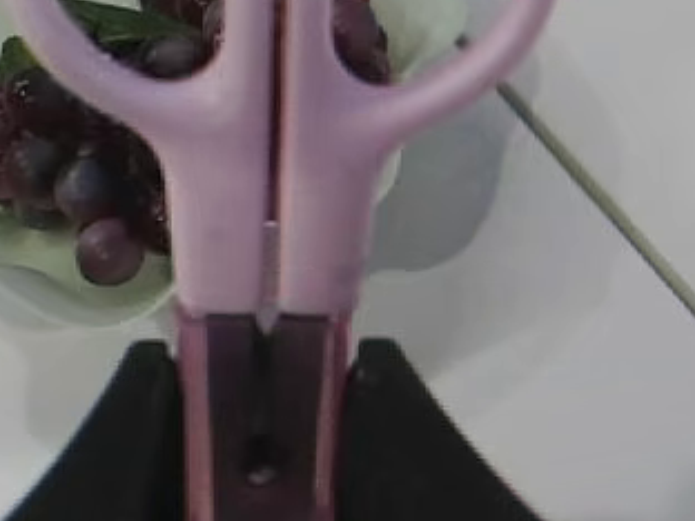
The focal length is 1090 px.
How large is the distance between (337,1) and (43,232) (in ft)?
0.433

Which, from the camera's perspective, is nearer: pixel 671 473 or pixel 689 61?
pixel 671 473

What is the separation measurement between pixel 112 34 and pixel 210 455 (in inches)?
10.18

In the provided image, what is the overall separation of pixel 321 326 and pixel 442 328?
215mm

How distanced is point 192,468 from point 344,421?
0.72 inches

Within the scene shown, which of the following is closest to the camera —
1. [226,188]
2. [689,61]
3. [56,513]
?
[56,513]

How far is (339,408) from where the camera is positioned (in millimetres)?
115

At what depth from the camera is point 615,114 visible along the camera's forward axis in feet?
1.207

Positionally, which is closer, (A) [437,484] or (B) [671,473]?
(A) [437,484]

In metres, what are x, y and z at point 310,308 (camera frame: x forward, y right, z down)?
(0.112, -0.004, 0.005)

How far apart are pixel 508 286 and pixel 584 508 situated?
0.070 m

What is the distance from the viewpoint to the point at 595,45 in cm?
38.9

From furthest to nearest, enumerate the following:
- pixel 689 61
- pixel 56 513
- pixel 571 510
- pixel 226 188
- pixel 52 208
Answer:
pixel 689 61 > pixel 52 208 > pixel 571 510 > pixel 226 188 > pixel 56 513

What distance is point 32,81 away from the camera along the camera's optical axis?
31.9 cm

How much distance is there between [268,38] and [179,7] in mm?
294

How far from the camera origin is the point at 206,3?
1.222 ft

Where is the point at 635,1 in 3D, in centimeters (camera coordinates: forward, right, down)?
(39.9, 10.5, -9.4)

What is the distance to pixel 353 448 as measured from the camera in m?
0.106

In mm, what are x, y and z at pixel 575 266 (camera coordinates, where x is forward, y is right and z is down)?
(333, 67, 1)

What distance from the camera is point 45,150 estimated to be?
1.031ft

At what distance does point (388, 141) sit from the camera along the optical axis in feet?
0.353

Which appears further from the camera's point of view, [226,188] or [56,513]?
[226,188]

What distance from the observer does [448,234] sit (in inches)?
13.66
